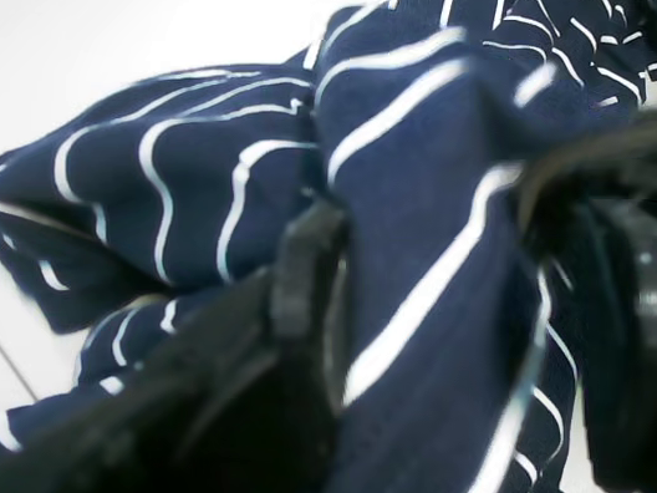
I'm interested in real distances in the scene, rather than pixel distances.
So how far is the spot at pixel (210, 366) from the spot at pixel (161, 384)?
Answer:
~0.5 centimeters.
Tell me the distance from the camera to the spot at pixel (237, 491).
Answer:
~8.0 centimeters.
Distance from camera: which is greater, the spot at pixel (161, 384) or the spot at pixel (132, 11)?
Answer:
The spot at pixel (132, 11).
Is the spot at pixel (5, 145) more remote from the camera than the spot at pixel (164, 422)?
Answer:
Yes.
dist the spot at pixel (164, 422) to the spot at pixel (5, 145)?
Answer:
~22.4 centimeters.
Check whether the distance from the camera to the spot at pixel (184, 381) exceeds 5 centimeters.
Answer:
Yes.
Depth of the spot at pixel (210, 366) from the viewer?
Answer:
~7.8 centimeters.
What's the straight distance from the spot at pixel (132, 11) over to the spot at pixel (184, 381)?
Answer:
~26.1 centimeters.
